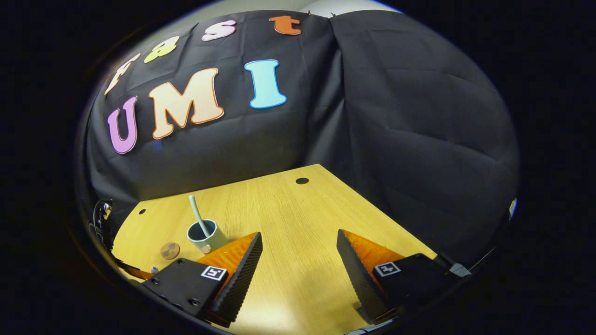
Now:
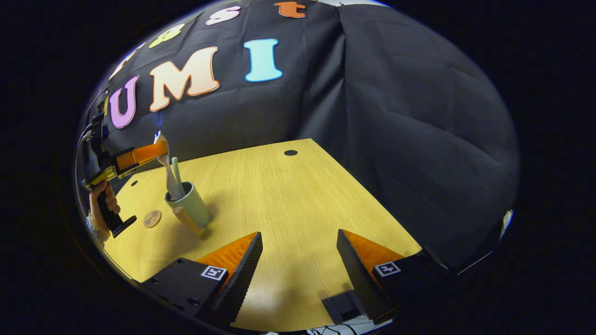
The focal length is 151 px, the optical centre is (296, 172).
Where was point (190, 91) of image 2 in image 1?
[194, 118]
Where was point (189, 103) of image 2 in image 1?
[194, 132]
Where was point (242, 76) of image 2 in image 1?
[246, 102]
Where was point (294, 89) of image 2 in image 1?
[299, 114]
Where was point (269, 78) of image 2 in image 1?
[274, 104]
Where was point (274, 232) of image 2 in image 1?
[304, 263]
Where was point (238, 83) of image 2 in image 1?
[243, 110]
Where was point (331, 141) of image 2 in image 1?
[338, 163]
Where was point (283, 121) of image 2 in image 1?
[290, 147]
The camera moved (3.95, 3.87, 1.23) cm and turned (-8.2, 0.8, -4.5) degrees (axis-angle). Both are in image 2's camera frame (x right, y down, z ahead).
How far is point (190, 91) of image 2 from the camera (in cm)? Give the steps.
In image 1: (194, 118)
Lens distortion: too large to triangulate
Estimated depth ≈ 43.8 cm
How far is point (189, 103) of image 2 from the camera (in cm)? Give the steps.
In image 1: (194, 132)
Lens distortion: too large to triangulate
Estimated depth ≈ 47.1 cm
